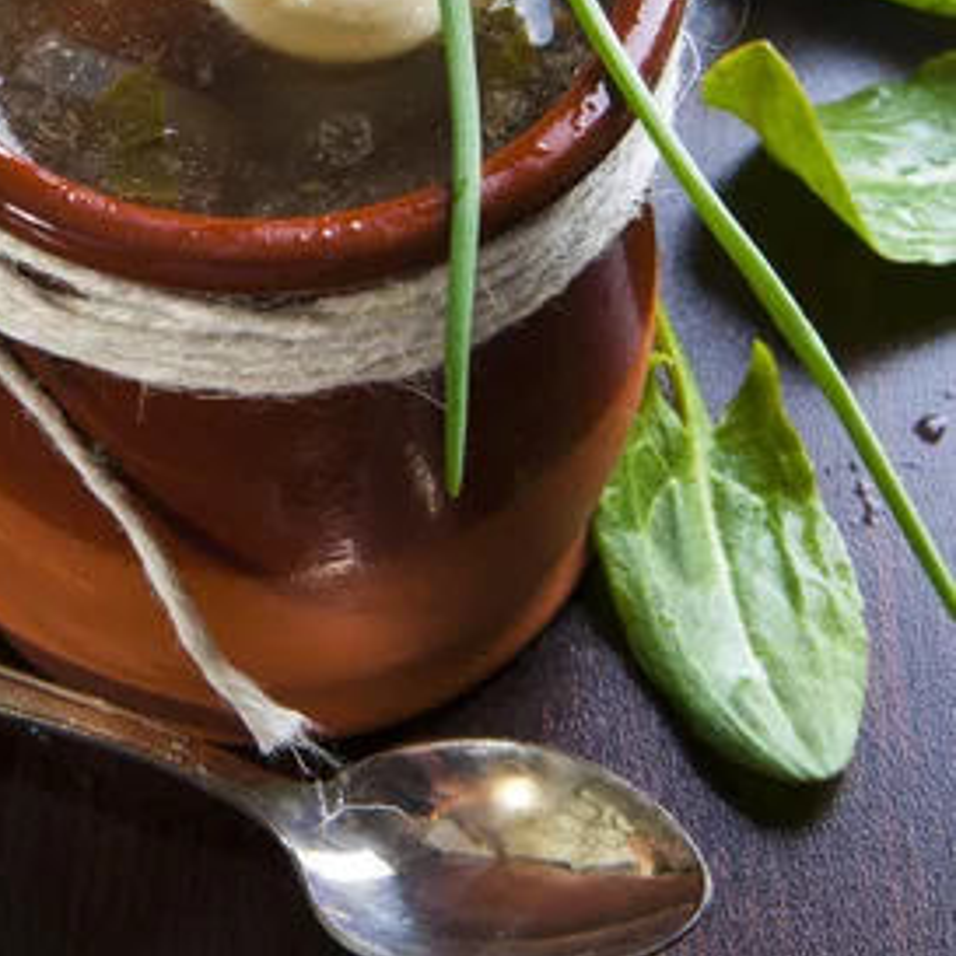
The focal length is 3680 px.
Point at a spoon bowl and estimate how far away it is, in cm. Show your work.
Position in the image: (495, 863)
Opposite edges: (285, 842), (709, 887)
Apparent size = √((709 - 285)² + (887 - 842)²) = 426 px
Actual size ≈ 4.4 cm
Distance = focal length · actual size / apparent size = 3680 · 4.4 / 426 = 38.0 cm
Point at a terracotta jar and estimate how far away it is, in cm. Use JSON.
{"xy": [330, 467], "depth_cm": 35.6}
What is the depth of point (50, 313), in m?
0.35
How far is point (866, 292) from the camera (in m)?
0.44
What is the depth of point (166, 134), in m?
0.35
